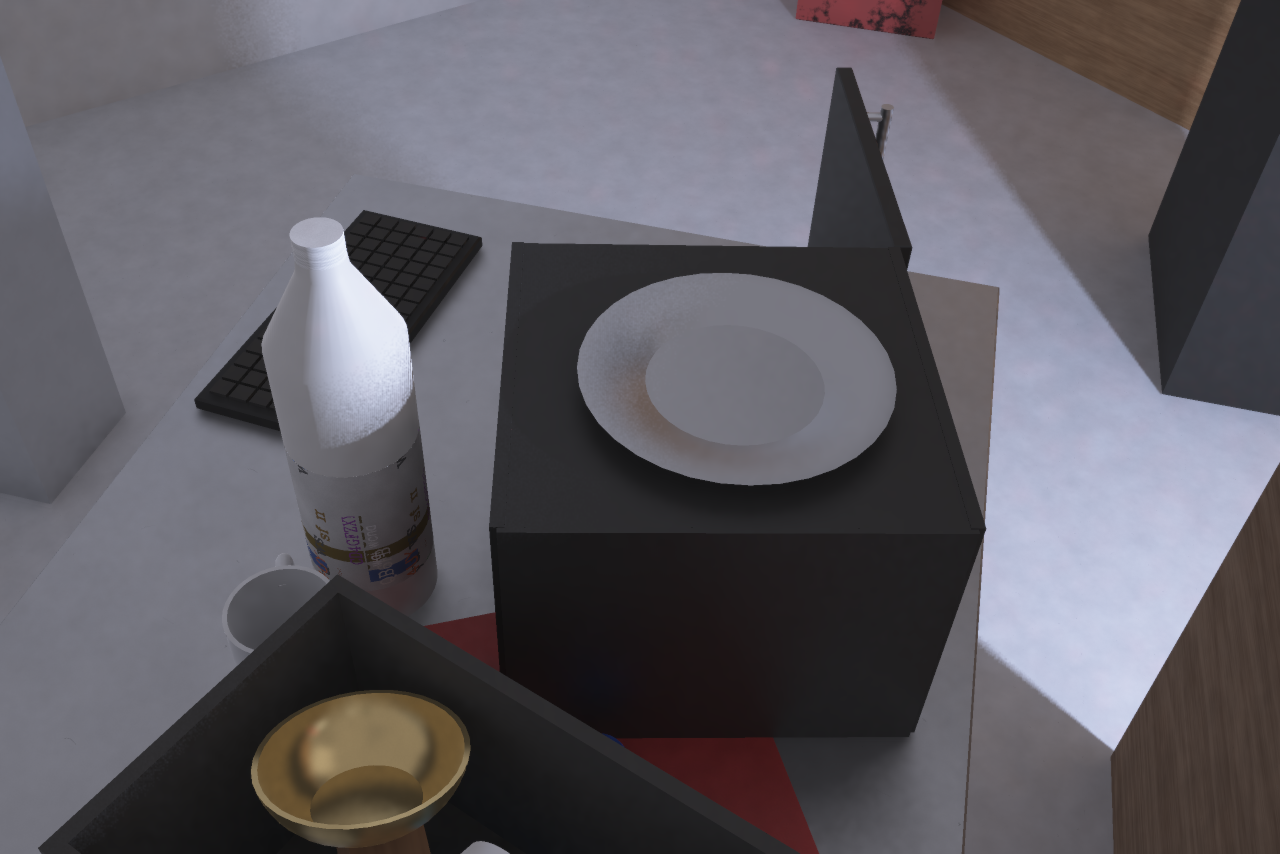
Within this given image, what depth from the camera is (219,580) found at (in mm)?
903

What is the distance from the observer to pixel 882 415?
0.727 metres

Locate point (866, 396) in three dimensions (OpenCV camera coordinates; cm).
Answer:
(13.8, -1.9, 74.2)

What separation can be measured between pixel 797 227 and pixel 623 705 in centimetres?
189.6

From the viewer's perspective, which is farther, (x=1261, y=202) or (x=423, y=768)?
(x=1261, y=202)

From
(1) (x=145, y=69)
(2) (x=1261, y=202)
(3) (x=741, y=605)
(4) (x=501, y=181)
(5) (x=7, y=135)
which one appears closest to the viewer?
(3) (x=741, y=605)

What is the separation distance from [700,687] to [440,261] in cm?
55.5

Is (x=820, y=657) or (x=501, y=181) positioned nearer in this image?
(x=820, y=657)

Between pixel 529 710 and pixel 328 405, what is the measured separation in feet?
0.740

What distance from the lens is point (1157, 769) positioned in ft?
4.802

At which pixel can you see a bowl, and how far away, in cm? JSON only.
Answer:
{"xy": [361, 767], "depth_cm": 66.5}

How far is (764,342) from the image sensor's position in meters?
0.788

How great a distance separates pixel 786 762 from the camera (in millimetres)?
811

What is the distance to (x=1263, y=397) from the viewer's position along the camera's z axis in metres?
2.165

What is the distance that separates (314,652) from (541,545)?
0.471 ft

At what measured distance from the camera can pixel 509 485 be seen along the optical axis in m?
0.694

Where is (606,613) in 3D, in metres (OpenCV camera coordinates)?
(-0.020, 0.110, 0.722)

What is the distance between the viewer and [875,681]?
0.779m
